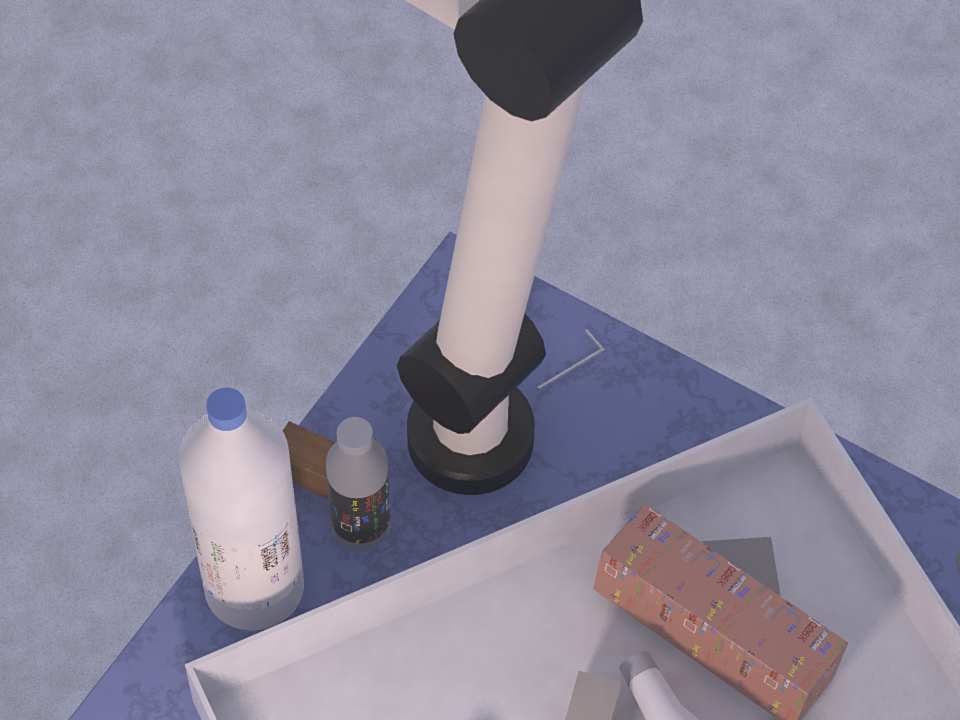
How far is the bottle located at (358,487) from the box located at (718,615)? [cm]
~32cm
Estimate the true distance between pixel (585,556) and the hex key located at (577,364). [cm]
About 20cm, straight-line.
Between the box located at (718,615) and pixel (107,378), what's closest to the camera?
The box located at (718,615) sits closer.
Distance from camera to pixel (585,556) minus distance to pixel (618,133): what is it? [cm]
My estimate is -111cm.
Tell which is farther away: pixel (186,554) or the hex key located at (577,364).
It's pixel (186,554).
